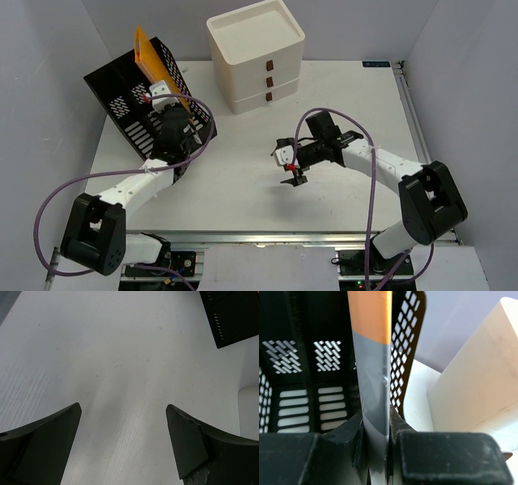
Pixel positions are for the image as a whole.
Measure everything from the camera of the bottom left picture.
How far ahead of the fingertips, in the direction they point, is the organizer at (233,315)?
Around 7.9 inches forward.
For alignment with the organizer at (233,315), what lateral step should the arm take?
Maybe 7.4 inches to the right.
